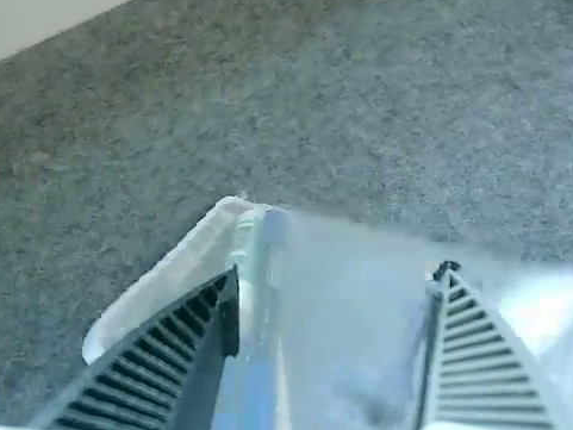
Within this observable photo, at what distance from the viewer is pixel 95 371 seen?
0.094 metres

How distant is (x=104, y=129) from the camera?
37.5 centimetres

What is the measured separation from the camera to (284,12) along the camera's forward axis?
42.9cm

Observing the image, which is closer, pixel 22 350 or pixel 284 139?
pixel 22 350

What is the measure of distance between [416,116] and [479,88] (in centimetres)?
5.4

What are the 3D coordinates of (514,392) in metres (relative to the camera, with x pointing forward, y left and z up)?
(0.086, -0.035, -0.027)

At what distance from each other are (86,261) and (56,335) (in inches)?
1.85

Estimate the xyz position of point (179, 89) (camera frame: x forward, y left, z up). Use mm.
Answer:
(392, 79, 92)

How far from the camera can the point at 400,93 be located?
0.395 m

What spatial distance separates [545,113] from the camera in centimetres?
39.0

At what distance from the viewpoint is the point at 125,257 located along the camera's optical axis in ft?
1.093

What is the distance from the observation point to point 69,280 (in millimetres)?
326

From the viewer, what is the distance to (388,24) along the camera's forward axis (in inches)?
16.74

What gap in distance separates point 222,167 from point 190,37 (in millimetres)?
122

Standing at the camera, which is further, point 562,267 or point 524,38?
point 524,38

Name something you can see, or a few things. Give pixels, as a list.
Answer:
- pouch (350,359)

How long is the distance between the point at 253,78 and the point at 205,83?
3.6 centimetres
